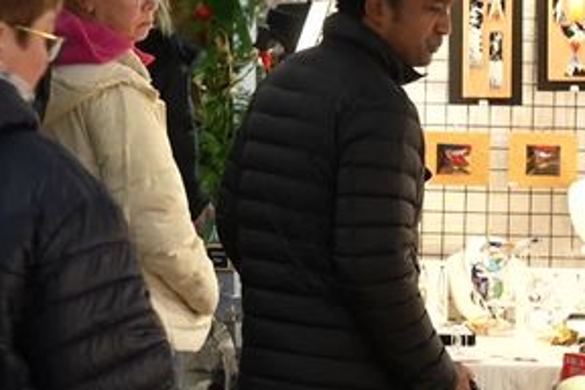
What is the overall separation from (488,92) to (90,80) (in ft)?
7.55

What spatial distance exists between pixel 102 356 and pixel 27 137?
0.28m

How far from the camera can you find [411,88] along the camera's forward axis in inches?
237

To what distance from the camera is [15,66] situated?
2.81m

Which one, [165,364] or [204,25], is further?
[204,25]

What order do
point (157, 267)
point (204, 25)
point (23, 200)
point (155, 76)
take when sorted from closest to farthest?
point (23, 200)
point (157, 267)
point (155, 76)
point (204, 25)

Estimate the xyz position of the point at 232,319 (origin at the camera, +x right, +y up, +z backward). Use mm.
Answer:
(-158, -330, -5838)

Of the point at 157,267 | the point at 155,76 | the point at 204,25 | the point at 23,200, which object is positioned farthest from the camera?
the point at 204,25

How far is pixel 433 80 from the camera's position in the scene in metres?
6.01

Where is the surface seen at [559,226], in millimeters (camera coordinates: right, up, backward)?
(729, -86, -6031)

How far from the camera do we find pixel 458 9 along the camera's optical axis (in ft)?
19.7

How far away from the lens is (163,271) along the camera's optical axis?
394cm

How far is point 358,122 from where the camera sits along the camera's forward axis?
417 centimetres

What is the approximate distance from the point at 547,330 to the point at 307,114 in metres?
1.62

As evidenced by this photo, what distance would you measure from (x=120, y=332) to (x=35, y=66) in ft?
1.30

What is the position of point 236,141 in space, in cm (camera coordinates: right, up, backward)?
(-11, 11, -444)

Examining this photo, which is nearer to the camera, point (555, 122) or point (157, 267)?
point (157, 267)

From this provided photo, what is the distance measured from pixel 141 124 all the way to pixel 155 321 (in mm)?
1172

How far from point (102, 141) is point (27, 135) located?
116 cm

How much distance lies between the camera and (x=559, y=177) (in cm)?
589

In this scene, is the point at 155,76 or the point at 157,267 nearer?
the point at 157,267

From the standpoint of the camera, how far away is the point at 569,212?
233 inches

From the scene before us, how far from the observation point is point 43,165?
2654mm
